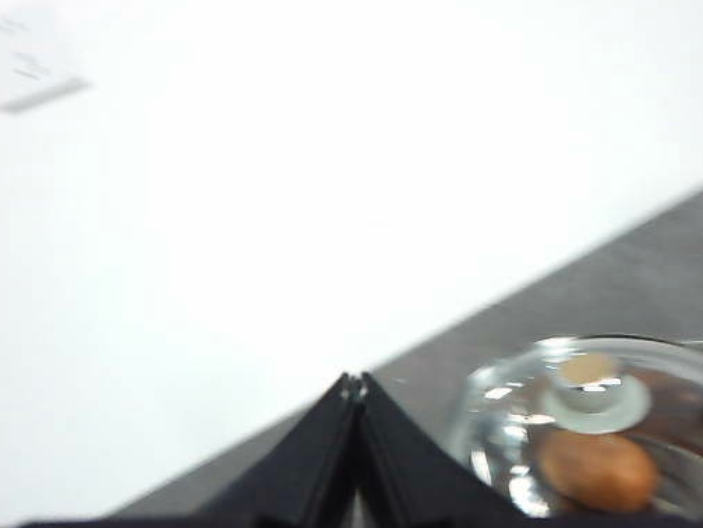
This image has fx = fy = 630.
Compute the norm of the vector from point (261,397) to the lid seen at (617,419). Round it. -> 52 cm
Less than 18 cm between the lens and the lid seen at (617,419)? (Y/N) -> N
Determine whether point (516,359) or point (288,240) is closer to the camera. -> point (516,359)
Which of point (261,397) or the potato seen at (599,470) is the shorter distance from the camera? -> the potato seen at (599,470)
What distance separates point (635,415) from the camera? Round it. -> 43 cm
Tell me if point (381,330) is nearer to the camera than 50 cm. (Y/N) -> N
